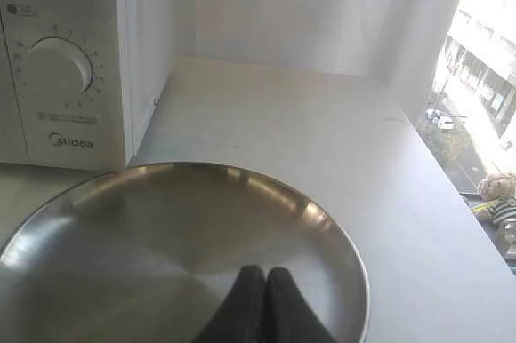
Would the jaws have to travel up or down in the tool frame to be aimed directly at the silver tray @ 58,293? Go down.
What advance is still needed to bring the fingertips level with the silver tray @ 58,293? Roughly 13.9 centimeters ahead of the tips.
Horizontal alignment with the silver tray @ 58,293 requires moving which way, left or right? The answer is left.
